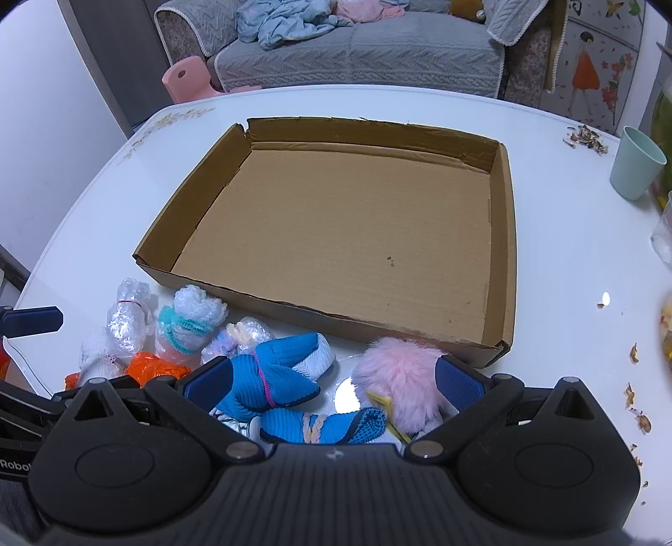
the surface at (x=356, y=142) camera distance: 338 mm
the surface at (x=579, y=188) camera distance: 288 mm
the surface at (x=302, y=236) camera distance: 293 mm
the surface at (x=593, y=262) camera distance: 238 mm
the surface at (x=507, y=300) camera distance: 184 mm
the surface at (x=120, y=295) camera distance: 250 mm
